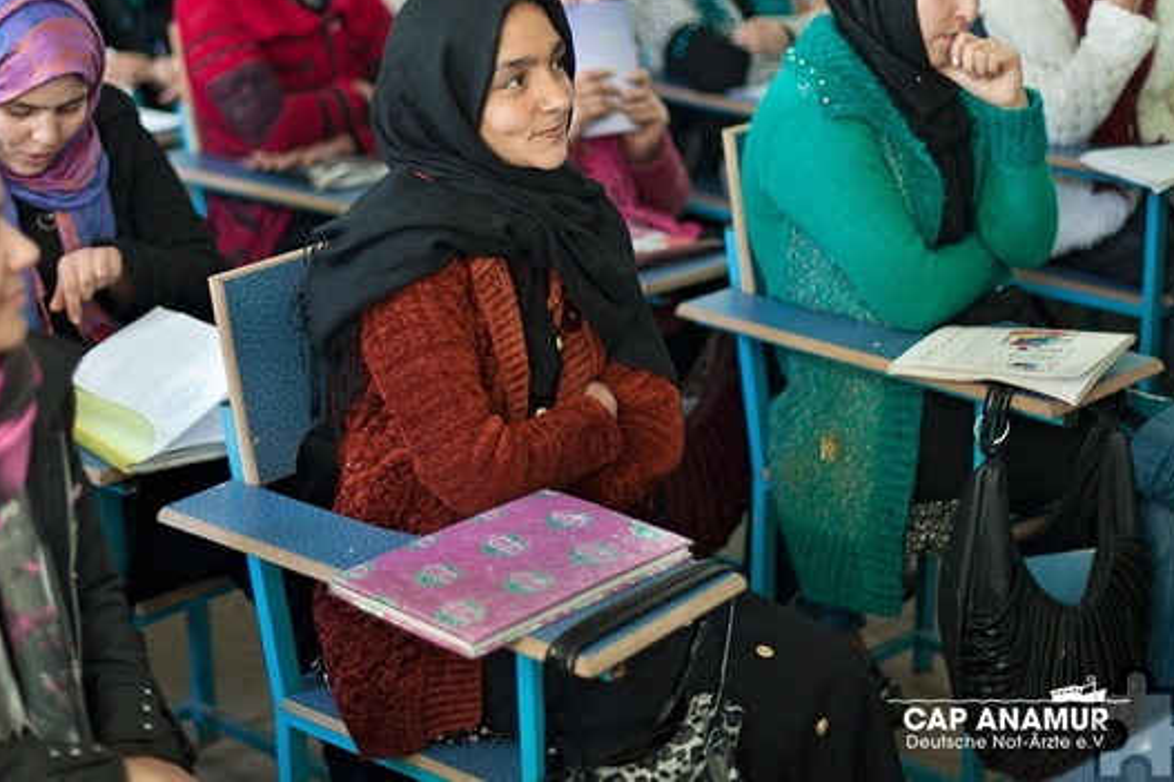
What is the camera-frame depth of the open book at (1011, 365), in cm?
238.7
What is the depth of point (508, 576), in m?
1.771
